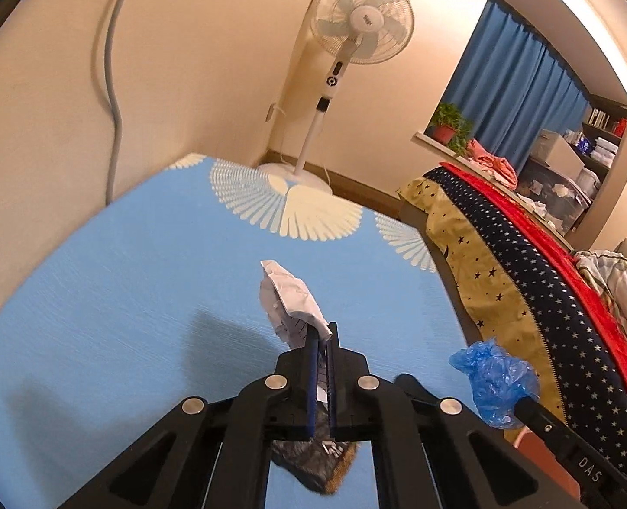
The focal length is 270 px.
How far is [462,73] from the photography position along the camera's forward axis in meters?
1.52

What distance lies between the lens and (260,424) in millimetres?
54

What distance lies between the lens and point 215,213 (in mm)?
325

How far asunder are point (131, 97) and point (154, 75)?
45 mm

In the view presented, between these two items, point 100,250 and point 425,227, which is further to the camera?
point 425,227

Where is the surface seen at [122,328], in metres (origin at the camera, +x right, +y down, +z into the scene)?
(-0.148, 0.055, 0.162)

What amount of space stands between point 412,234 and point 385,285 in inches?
7.26

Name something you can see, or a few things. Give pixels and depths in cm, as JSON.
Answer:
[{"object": "blue patterned counter", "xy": [127, 284], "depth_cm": 19.3}, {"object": "dark wrapper", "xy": [314, 462], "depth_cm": 13.8}, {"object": "crumpled white paper", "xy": [289, 299], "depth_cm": 11.7}]

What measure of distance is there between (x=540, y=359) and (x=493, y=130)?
7.204ft

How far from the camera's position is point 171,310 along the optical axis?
19.6cm

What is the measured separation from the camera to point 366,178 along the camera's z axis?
58.91 inches

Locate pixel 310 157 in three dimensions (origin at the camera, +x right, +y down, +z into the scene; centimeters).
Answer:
(-1.8, -54.1, 142.8)

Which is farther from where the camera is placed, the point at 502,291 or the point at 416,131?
the point at 416,131

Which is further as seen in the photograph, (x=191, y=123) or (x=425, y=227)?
(x=425, y=227)

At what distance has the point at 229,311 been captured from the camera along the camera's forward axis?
0.726ft

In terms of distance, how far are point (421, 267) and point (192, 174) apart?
0.39 meters

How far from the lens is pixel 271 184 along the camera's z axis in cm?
43.0

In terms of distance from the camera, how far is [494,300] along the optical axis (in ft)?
1.60
